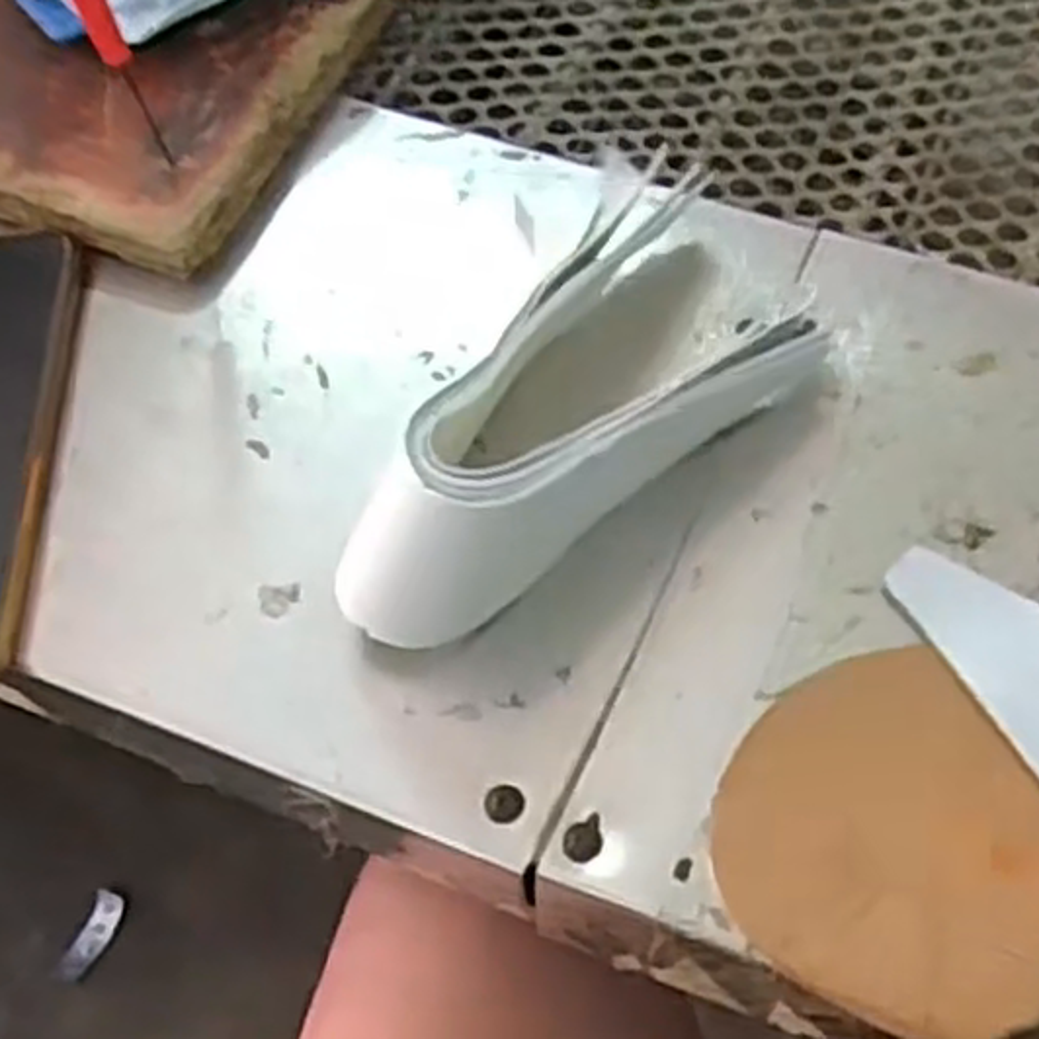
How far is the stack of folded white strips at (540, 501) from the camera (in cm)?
38.8
